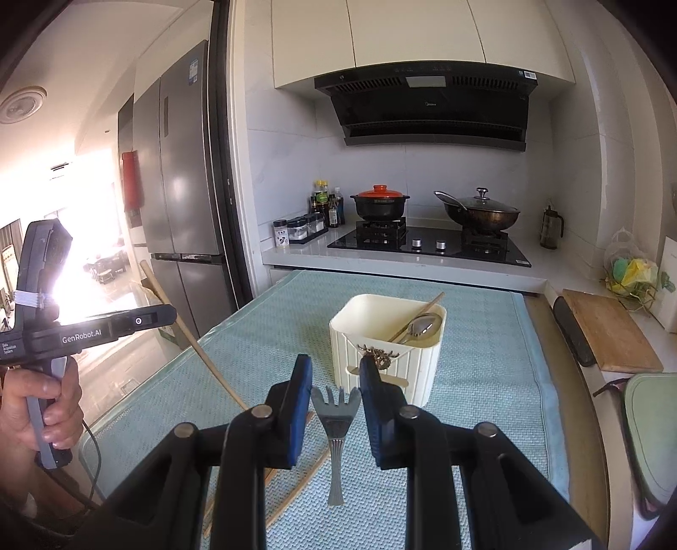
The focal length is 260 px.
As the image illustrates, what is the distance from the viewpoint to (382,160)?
119.2 centimetres

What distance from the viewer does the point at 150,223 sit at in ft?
4.13

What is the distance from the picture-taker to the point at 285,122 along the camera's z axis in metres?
1.00

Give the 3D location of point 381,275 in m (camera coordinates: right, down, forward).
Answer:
(0.150, -0.054, 0.832)

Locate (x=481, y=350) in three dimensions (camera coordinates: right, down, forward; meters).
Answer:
(0.302, 0.120, 0.464)

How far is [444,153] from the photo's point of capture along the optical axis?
105.1 cm

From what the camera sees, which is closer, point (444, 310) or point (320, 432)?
point (320, 432)

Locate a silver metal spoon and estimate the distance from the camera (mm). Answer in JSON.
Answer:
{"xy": [421, 328], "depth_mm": 399}

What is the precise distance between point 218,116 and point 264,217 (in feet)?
1.52

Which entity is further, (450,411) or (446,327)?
(446,327)

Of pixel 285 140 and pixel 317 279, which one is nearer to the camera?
pixel 317 279

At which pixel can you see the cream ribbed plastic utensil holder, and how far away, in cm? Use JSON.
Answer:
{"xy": [392, 368], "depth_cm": 34.1}

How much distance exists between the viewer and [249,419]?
7.1cm

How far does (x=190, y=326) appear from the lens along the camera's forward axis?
145.2 cm

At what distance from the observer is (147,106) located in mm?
904

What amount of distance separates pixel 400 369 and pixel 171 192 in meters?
1.30

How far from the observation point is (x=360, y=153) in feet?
4.00

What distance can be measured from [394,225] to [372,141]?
46.8 cm

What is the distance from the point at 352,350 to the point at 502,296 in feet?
1.77

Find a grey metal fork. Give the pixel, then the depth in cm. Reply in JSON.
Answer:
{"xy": [337, 417], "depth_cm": 11.1}
